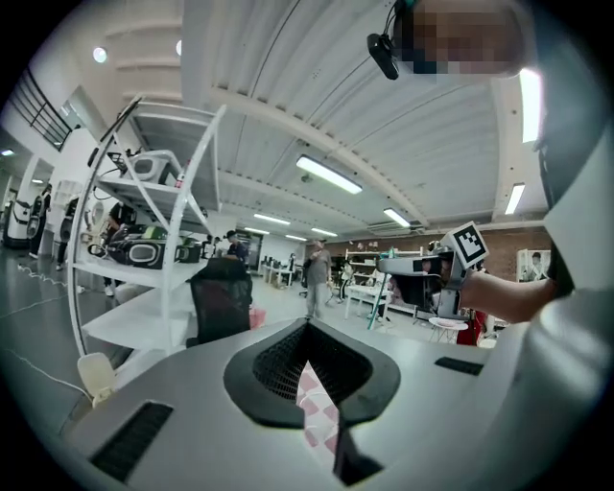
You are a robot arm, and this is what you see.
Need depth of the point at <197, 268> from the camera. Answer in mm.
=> 1090 mm
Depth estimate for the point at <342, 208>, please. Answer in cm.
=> 403.4 cm
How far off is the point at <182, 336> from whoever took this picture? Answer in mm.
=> 668 mm
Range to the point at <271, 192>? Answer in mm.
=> 3348 mm
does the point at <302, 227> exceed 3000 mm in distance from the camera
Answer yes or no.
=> yes
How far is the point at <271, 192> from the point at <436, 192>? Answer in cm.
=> 368.2 cm
